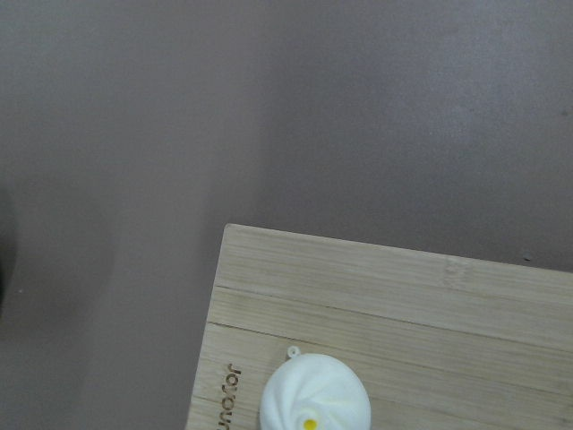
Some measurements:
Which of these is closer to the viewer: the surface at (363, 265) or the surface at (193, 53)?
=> the surface at (363, 265)
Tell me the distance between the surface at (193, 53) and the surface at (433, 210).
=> about 21.1 cm
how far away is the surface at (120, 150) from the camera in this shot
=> about 31.4 cm
